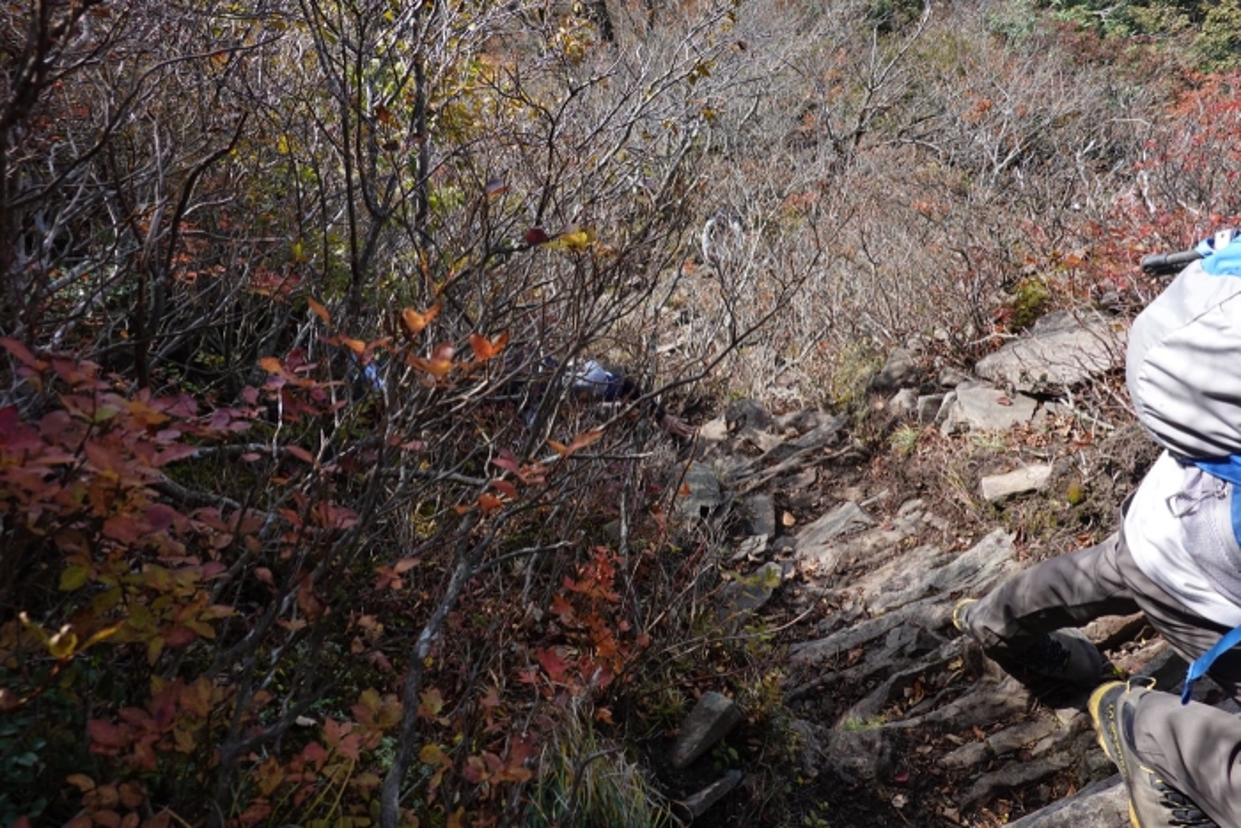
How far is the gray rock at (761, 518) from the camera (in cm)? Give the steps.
Opposite edges: (759, 493), (759, 536)
Actual size ~ 27.3 cm
Size in the image = 536 - 493 = 43 px
Focal length ~ 870 px
Distance from the camera = focal length * actual size / size in the image = 870 * 27.3 / 43 = 552.3 cm
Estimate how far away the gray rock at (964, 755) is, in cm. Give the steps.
Opposite edges: (938, 765), (986, 742)
Actual size ~ 20.2 cm
Size in the image = sqrt((986 - 938)**2 + (765 - 742)**2) = 53 px
Distance from the camera = focal length * actual size / size in the image = 870 * 20.2 / 53 = 331.6 cm
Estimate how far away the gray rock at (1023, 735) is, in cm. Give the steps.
Opposite edges: (988, 746), (1058, 723)
Actual size ~ 27.4 cm
Size in the image = sqrt((1058 - 988)**2 + (746 - 723)**2) = 74 px
Distance from the camera = focal length * actual size / size in the image = 870 * 27.4 / 74 = 322.1 cm
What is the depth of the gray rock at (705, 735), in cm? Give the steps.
Opposite edges: (728, 696), (676, 769)
Actual size ~ 33.2 cm
Size in the image = sqrt((728 - 676)**2 + (769 - 696)**2) = 90 px
Distance from the camera = focal length * actual size / size in the image = 870 * 33.2 / 90 = 320.9 cm
